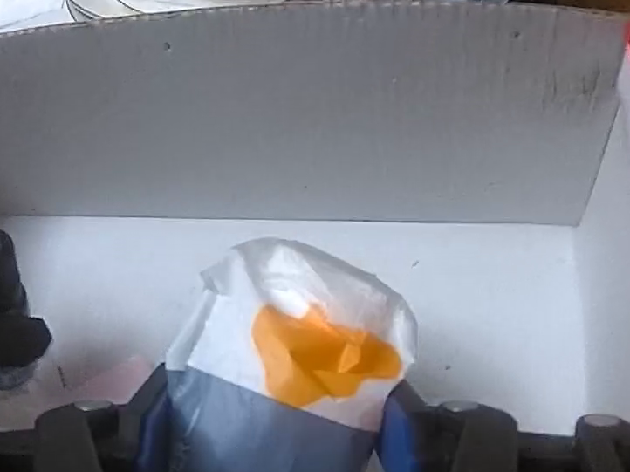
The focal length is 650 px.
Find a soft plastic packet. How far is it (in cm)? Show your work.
Location: (294, 381)
Endpoints: (168, 373), (370, 452)
Size in the image = √((370 - 168)² + (452 - 373)²) = 217 px
True size ≈ 4.1 cm
Depth = focal length × true size / size in the image = 650 × 4.1 / 217 = 12.3 cm
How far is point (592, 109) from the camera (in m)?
0.185
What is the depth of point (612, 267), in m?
0.184
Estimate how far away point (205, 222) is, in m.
0.270
